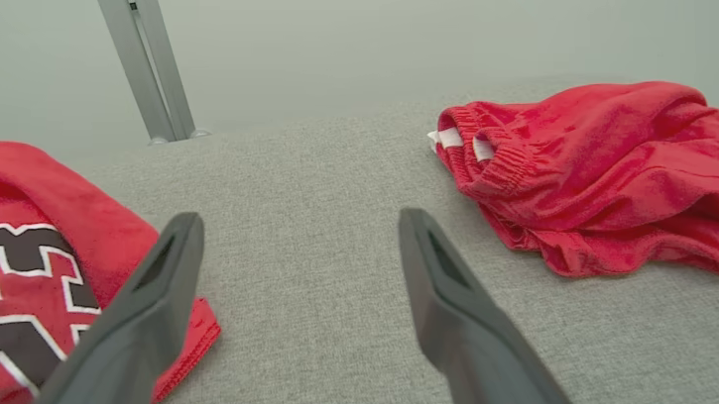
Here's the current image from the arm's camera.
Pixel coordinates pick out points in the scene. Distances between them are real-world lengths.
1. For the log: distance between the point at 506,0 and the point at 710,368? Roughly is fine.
Approximately 60 cm.
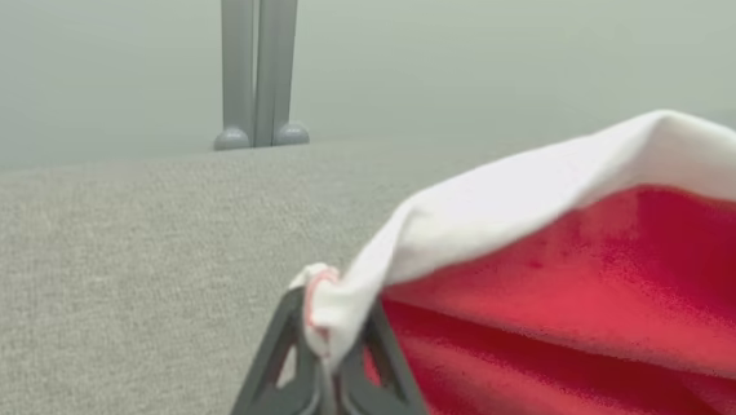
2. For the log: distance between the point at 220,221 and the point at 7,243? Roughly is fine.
Approximately 10 cm.
